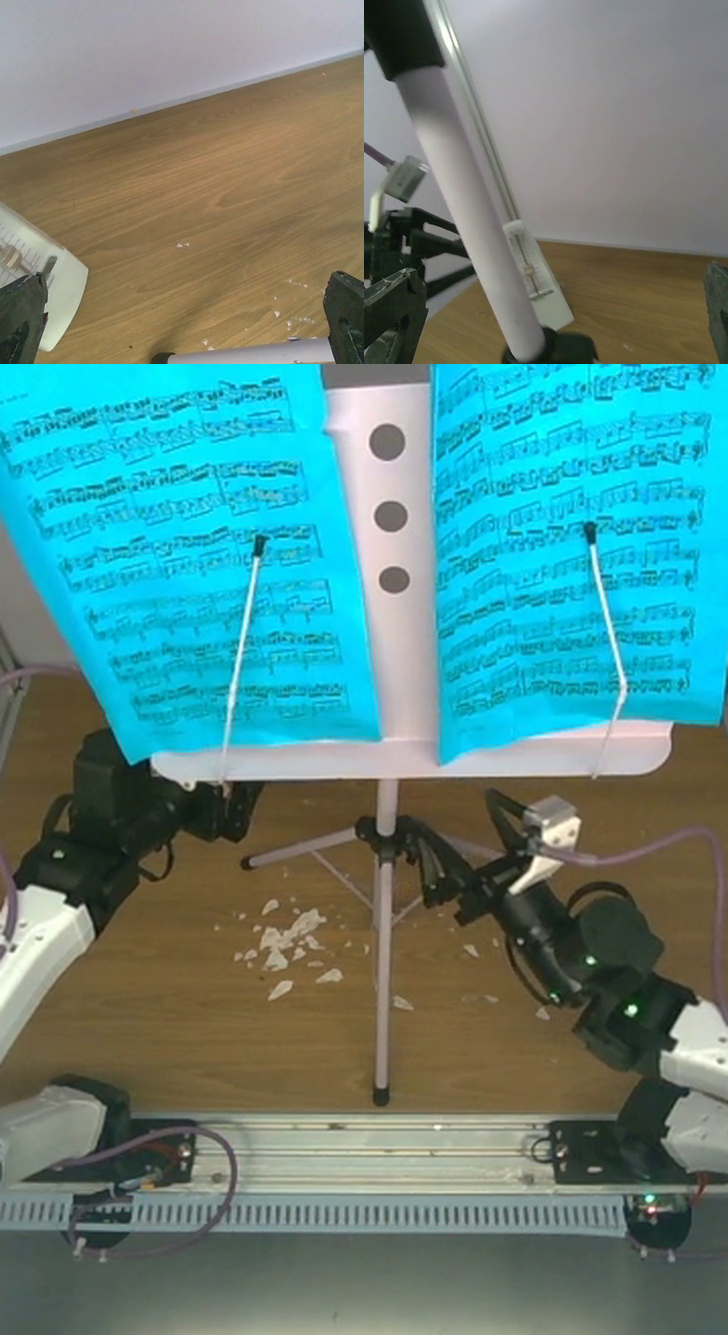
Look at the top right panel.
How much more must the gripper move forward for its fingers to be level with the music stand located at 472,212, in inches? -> 1.6
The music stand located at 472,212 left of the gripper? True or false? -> true
